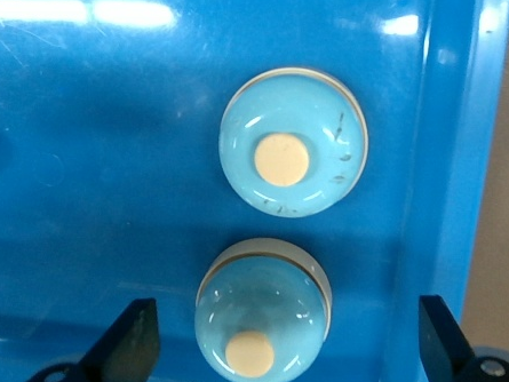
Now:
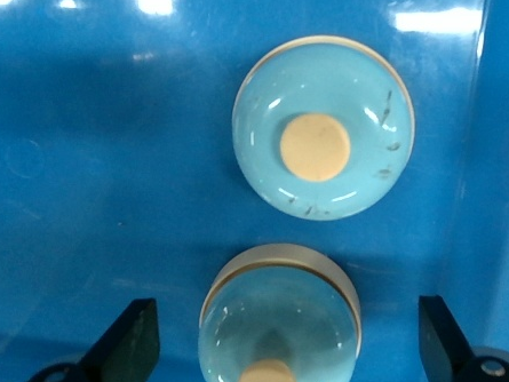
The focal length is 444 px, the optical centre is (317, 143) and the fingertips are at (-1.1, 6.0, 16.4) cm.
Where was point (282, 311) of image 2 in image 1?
[262, 293]
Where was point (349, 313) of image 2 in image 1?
[318, 293]
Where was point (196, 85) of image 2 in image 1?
[190, 107]
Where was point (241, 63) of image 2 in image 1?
[227, 89]
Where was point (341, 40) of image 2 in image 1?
[307, 71]
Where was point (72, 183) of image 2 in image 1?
[88, 190]
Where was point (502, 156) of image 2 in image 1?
[437, 163]
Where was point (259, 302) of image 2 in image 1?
[243, 286]
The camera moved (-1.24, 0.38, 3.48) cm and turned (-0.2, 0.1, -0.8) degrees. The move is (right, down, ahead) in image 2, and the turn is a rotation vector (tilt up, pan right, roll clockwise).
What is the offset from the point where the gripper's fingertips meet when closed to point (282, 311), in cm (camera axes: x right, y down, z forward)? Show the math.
Same point in image 1: (262, 293)
Lens distortion: small
With the camera's turn undone = (262, 293) rotated by (0.2, -0.1, 0.8) degrees = (259, 291)
Shift in x = 259 - 282 = -23 px
Pixels from centre = 259 - 317 = -58 px
Depth = (focal length * move right - pixels from centre * move ahead) / shift = (444 * (-1.24) - (-58) * 3.48) / (-23) = (-550.56 - (-201.84)) / (-23) = -348.72 / (-23) = 15.2 cm
Right of the camera = (x - centre x) * depth / focal length = (282 - 317) * 15.2 / 444 = -1.2 cm
Down from the camera = (y - centre y) * depth / focal length = (311 - 143) * 15.2 / 444 = 5.8 cm
Offset = (right, down, depth) - fingertips = (-1.2, 5.8, 15.2) - (-1.1, 6.0, 16.4) = (-0.1, -0.2, -1.2) cm
Between the fingers? yes
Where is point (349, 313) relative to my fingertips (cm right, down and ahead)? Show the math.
Same point in image 1: (318, 293)
Lens distortion: small
With the camera's turn undone = (318, 293) rotated by (0.2, -0.1, 0.8) degrees = (315, 291)
Shift in x = 315 - 349 = -34 px
Pixels from centre = 315 - 317 = -2 px
Depth = (focal length * move right - pixels from centre * move ahead) / shift = (444 * (-1.24) - (-2) * 3.48) / (-34) = (-550.56 - (-6.96)) / (-34) = -543.6 / (-34) = 16.0 cm
Right of the camera = (x - centre x) * depth / focal length = (349 - 317) * 16.0 / 444 = 1.2 cm
Down from the camera = (y - centre y) * depth / focal length = (313 - 143) * 16.0 / 444 = 6.1 cm
Offset = (right, down, depth) - fingertips = (1.2, 6.1, 16.0) - (-1.1, 6.0, 16.4) = (2.3, 0.1, -0.4) cm
Between the fingers? maybe
